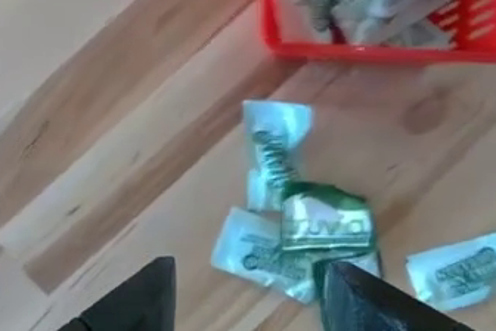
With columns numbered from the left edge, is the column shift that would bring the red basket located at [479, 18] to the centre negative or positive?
Negative.
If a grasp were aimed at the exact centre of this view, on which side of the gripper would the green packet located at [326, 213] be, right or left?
Right.
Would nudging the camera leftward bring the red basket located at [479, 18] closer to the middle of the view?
No.
